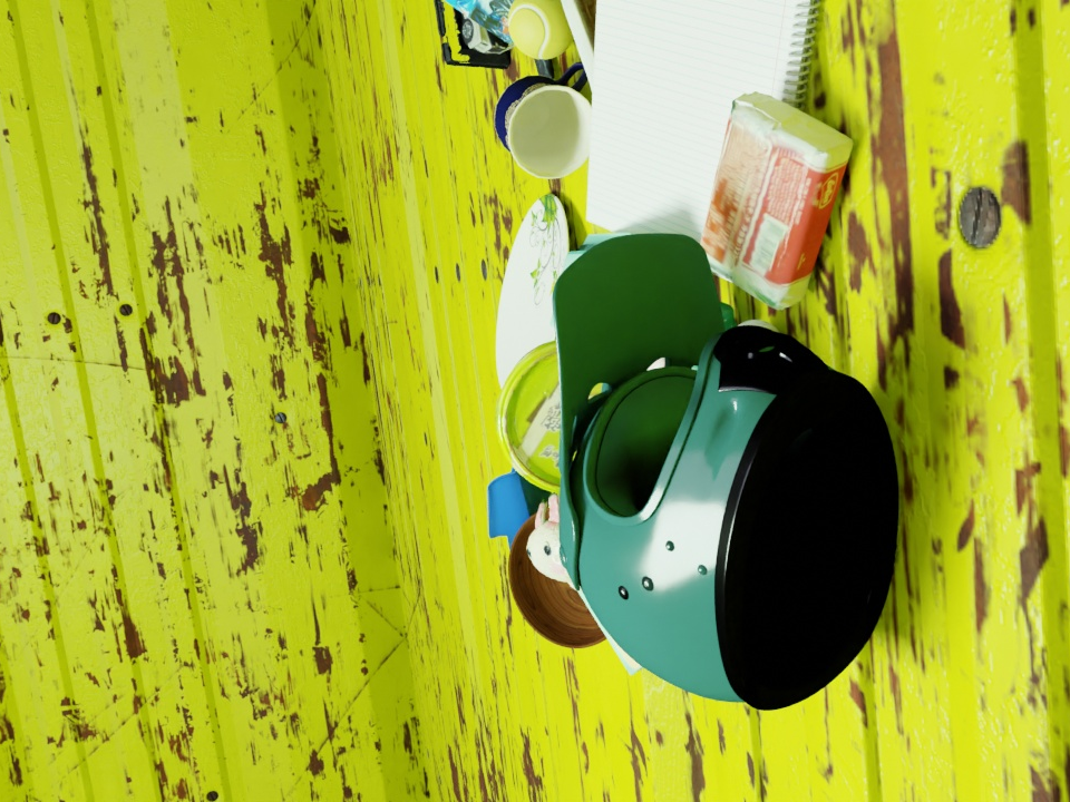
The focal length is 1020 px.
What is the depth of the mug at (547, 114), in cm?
98.3
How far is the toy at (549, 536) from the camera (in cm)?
92.7
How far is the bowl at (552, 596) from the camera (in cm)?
107.3
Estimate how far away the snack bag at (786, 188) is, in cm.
63.4
